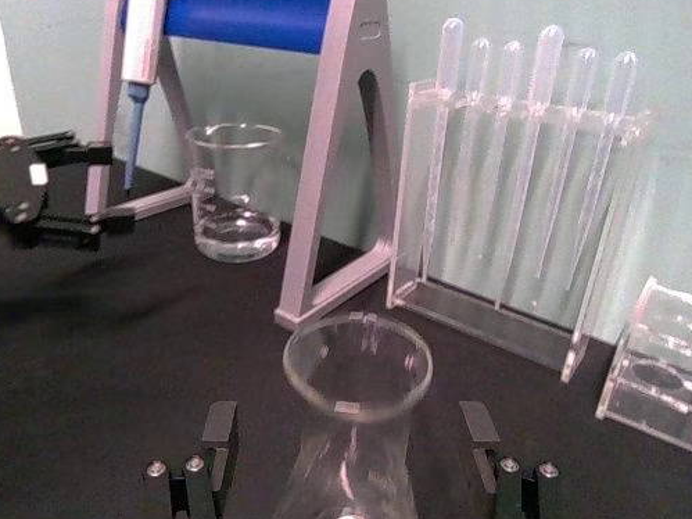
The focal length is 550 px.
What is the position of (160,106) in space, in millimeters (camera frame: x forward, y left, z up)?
(711, 248, 204)

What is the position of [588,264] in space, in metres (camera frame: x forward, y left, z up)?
(0.434, -0.189, -0.004)

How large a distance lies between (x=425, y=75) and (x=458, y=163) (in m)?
0.082

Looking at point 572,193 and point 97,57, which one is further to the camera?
point 97,57

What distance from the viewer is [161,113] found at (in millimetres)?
713

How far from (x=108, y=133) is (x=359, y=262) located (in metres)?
0.293

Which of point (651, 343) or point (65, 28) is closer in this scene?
point (651, 343)

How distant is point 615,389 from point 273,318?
0.256 meters

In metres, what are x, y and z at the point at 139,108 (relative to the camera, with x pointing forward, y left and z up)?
(0.502, 0.195, 0.142)

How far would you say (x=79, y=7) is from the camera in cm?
75.1

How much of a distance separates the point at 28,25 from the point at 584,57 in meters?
0.888

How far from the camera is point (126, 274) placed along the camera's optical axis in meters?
0.499

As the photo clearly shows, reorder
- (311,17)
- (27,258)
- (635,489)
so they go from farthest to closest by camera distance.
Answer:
(27,258), (311,17), (635,489)

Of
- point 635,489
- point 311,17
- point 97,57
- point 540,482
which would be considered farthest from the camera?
point 97,57

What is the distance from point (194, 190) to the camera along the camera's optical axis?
1.694ft

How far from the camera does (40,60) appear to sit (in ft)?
2.865

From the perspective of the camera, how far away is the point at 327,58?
38.5cm

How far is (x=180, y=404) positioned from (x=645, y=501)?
0.924ft

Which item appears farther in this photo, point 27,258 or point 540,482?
point 27,258

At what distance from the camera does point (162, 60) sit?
1.863ft

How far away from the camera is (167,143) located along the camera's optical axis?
0.728 meters

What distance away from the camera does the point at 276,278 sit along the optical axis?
0.510 metres

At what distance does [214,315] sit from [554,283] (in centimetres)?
28.1
